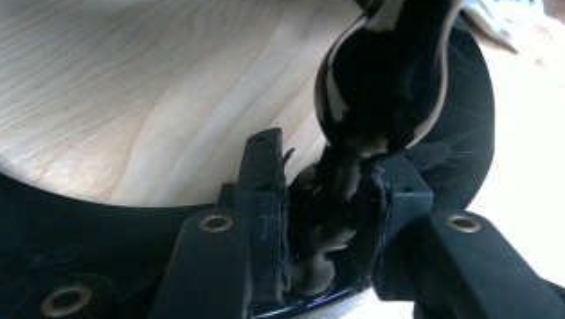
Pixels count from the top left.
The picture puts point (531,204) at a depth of 15 cm.
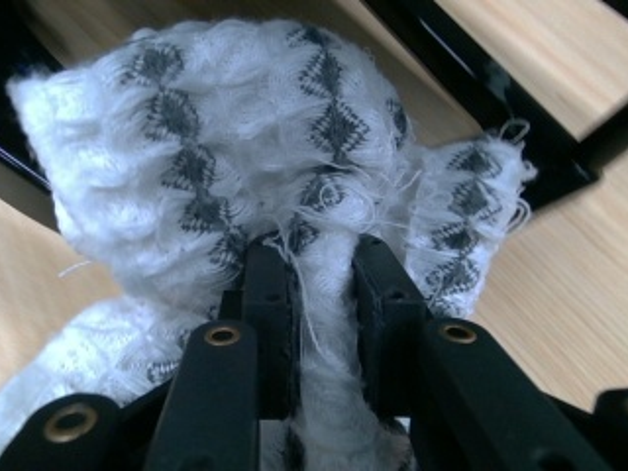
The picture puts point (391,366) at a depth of 7 cm.
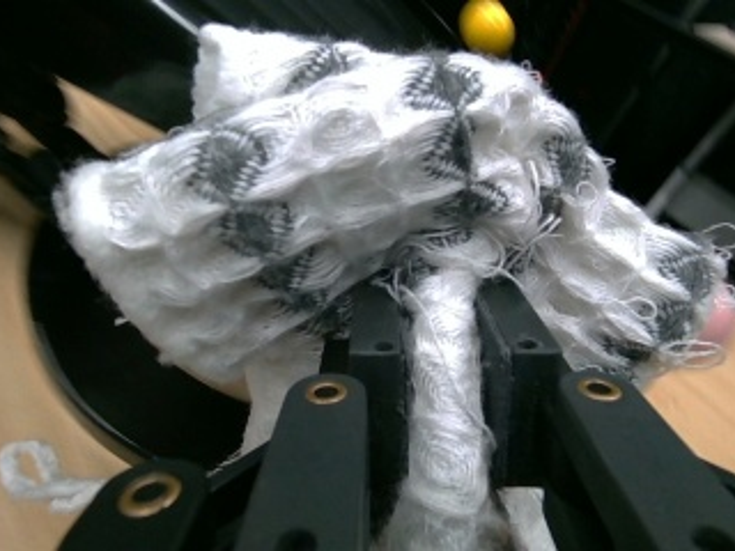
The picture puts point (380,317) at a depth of 9 cm.
